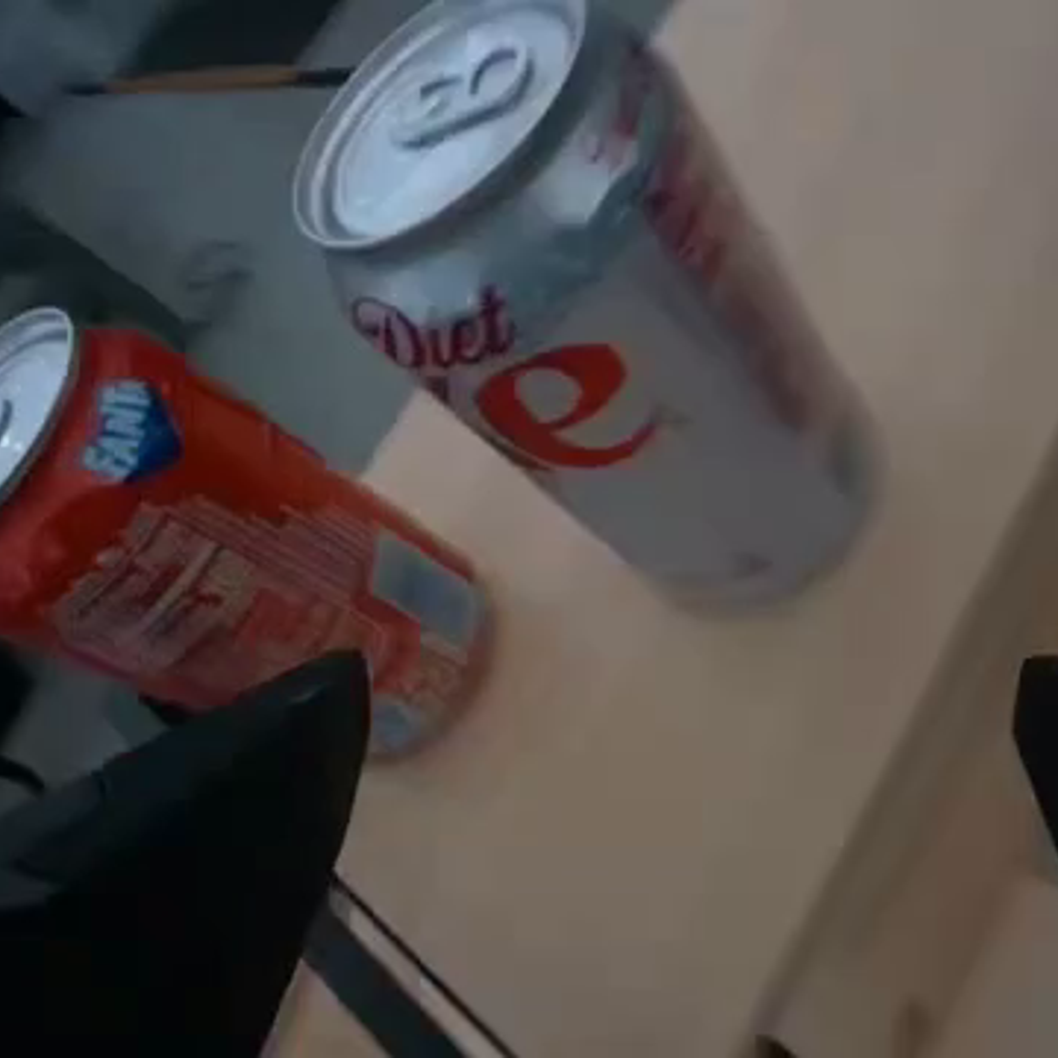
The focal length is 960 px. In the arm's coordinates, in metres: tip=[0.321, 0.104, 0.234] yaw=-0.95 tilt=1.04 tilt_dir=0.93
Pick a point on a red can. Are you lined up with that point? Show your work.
Red can: pixel (142, 556)
Where the gripper would land if lowered vertically: (1018, 1008)
Gap right in the picture ~ -0.103 m
Gap up in the picture ~ 0.047 m
Picture right, in the arm's axes = (cos(yaw), sin(yaw)) = (cos(-0.95), sin(-0.95)) = (0.582, -0.813)
Picture up, in the arm's axes = (-sin(yaw), cos(yaw)) = (0.813, 0.582)
Move = gap right * picture right + gap up * picture up = -0.103 * (0.582, -0.813) + 0.047 * (0.813, 0.582) = (-0.022, 0.111) m
Goal = tip + move = (0.321, 0.104) + (-0.022, 0.111) = (0.299, 0.215) m
Length of the move = sqrt((-0.022)**2 + 0.111**2) = 0.113 m
Lined up (within 0.02 m)? 0.113 >= 0.02, so no
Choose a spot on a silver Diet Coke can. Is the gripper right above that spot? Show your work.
Silver Diet Coke can: pixel (609, 292)
Where the gripper would land if lowered vertically: (1018, 1008)
Gap right in the picture ~ -0.005 m
Gap up in the picture ~ 0.059 m
Picture right, in the arm's axes = (cos(yaw), sin(yaw)) = (cos(-0.95), sin(-0.95)) = (0.582, -0.813)
Picture up, in the arm's axes = (-sin(yaw), cos(yaw)) = (0.813, 0.582)
Move = gap right * picture right + gap up * picture up = -0.005 * (0.582, -0.813) + 0.059 * (0.813, 0.582) = (0.045, 0.038) m
Goal = tip + move = (0.321, 0.104) + (0.045, 0.038) = (0.366, 0.142) m
Length of the move = sqrt(0.045**2 + 0.038**2) = 0.059 m
Lined up (within 0.02 m)? 0.059 >= 0.02, so no
